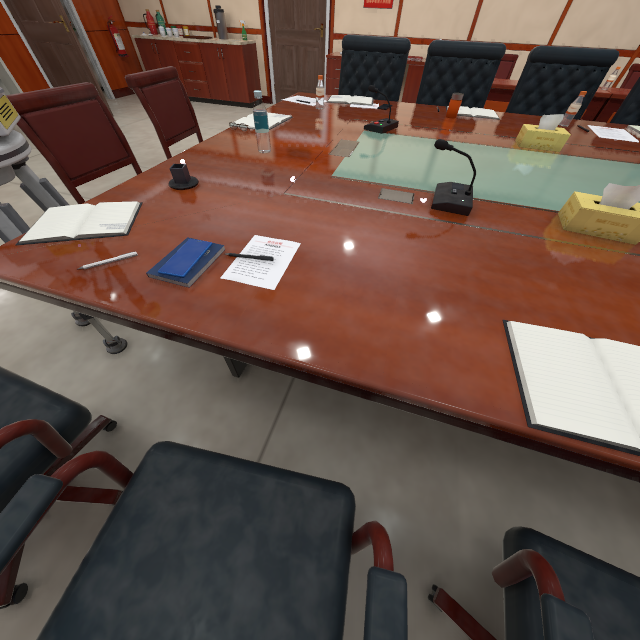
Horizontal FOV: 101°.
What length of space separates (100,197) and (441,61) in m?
2.91

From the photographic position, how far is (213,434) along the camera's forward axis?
113.9cm

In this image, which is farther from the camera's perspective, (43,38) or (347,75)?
(43,38)

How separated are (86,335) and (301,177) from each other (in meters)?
1.46

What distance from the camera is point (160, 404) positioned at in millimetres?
1218

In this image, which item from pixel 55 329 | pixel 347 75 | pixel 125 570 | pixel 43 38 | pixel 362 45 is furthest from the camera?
pixel 43 38

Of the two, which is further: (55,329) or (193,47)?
(193,47)

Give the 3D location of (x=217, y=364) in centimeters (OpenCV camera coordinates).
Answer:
(-53.7, 23.3, 136.3)

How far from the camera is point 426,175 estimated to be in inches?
44.38

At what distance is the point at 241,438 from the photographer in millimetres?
1132

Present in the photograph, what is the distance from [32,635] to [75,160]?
196.1 centimetres

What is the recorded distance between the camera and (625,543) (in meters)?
0.94

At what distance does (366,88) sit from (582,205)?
2568 millimetres

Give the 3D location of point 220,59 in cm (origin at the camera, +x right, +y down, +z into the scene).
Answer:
(-169.4, -443.5, 442.7)

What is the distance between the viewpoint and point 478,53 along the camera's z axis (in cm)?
218.2

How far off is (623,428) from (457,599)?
82.7 centimetres

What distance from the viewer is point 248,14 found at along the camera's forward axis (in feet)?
14.13

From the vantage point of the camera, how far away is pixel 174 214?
86.2 centimetres

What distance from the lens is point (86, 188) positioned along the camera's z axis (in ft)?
8.54

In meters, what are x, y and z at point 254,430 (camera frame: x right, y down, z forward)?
(-0.291, 0.491, 1.155)

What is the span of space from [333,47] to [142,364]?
568.1 centimetres

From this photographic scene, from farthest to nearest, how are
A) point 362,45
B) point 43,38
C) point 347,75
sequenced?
point 43,38 → point 347,75 → point 362,45
